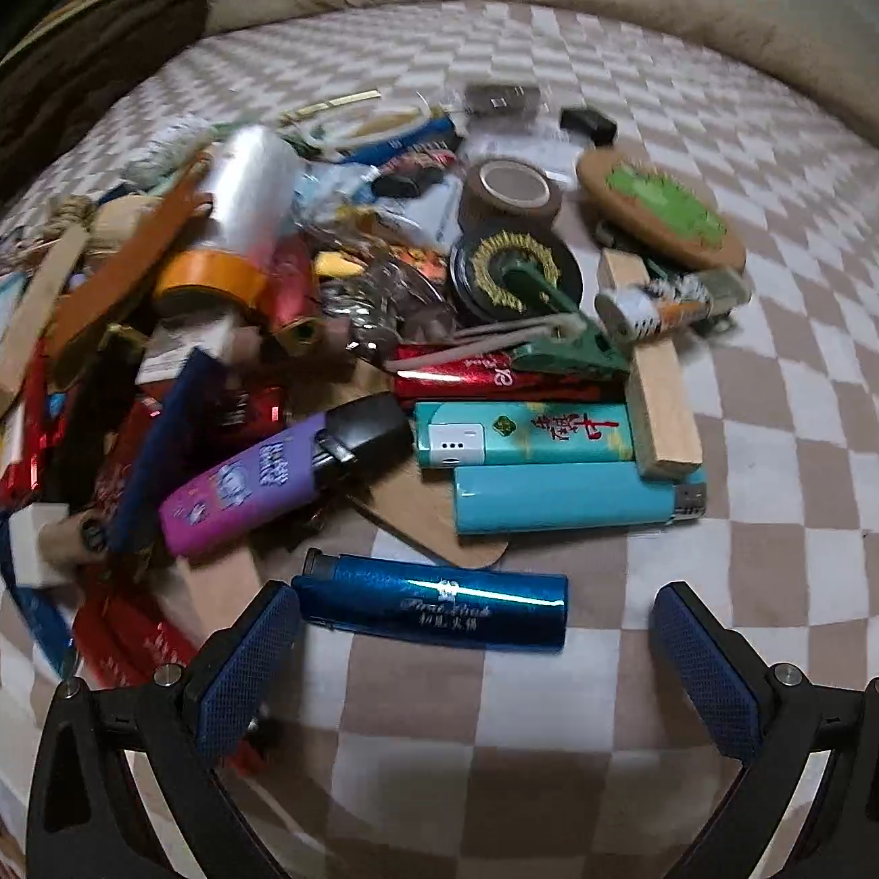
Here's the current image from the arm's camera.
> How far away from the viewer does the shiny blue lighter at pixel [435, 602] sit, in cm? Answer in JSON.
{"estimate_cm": 11.7}
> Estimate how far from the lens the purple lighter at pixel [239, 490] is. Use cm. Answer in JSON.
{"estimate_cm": 11.4}
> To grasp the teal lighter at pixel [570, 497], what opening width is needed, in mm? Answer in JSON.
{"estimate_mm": 21}
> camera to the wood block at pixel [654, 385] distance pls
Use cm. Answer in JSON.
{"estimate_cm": 13.2}
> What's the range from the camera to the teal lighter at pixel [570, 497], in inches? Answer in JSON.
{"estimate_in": 5.0}
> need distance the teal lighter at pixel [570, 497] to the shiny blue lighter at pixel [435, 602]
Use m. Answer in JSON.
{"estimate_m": 0.052}
